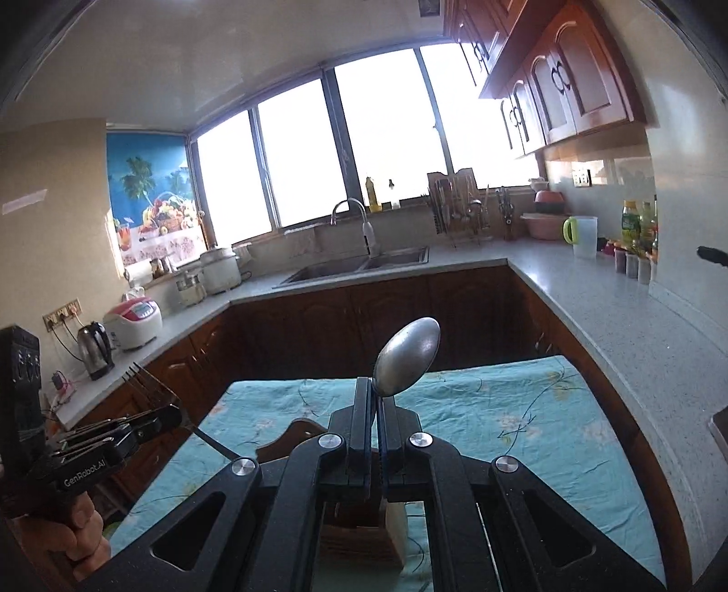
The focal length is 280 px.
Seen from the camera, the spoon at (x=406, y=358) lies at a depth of 11 cm.
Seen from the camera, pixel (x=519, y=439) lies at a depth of 33 cm.
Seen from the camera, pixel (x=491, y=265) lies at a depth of 108 cm.
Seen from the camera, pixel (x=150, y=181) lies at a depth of 143 cm.
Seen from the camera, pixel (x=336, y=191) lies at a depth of 182 cm.
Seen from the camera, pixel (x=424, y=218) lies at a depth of 158 cm.
